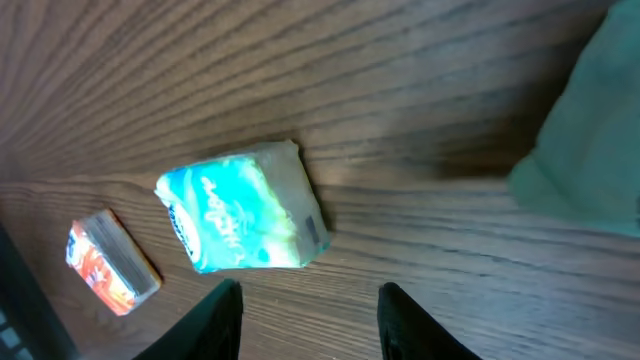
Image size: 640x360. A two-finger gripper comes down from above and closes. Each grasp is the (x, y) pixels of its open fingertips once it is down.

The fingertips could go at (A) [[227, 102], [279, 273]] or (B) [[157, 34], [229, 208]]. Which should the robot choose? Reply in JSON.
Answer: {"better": "A", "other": "finger_hits_object"}

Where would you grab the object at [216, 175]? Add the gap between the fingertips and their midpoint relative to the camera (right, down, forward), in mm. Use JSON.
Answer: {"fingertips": [[188, 152], [331, 261]], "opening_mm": 90, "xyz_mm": [-29, 12, 154]}

